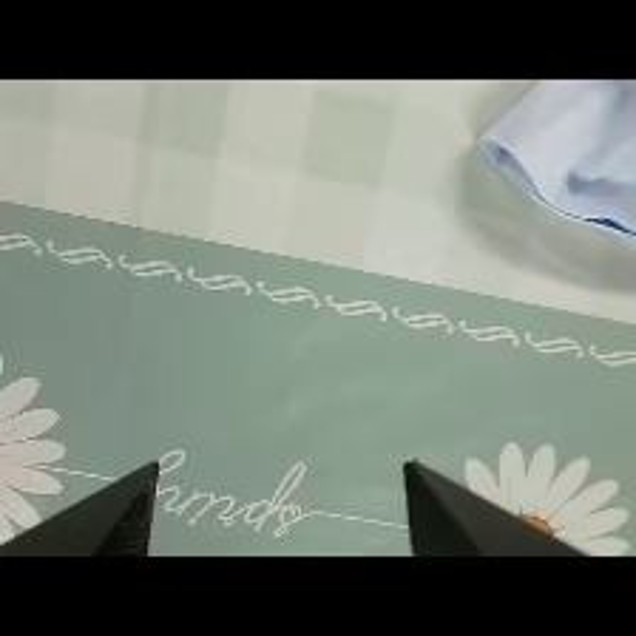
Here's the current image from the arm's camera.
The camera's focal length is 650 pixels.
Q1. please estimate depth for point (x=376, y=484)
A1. 35.8 centimeters

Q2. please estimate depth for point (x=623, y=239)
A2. 33.1 centimeters

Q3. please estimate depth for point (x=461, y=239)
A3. 32.9 centimeters

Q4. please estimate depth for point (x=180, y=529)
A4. 36.3 centimeters

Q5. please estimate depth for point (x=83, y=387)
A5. 34.2 centimeters

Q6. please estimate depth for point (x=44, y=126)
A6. 31.1 centimeters

